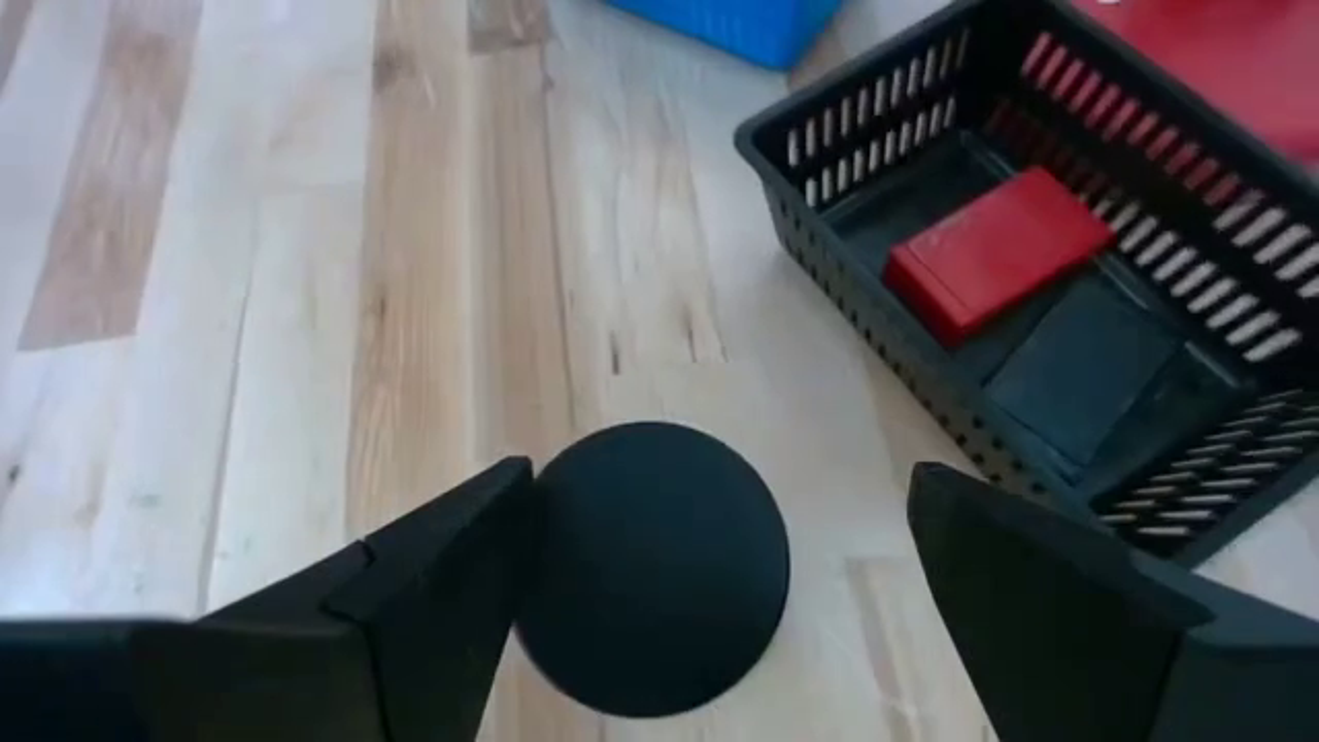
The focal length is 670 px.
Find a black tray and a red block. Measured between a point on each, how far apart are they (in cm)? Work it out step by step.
Black tray: pixel (1124, 400), depth ≈ 19.2 cm
Red block: pixel (1015, 238), depth ≈ 21.3 cm
Gap across the image ≈ 5.5 cm
Depth gap = 21.3 - 19.2 = 2.1 cm
Total distance = sqrt(gap across the image^2 + depth gap^2) = sqrt(5.5^2 + 2.1^2) = 5.9 cm
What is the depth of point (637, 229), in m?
0.250
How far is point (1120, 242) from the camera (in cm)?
21.6
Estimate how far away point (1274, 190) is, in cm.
17.7
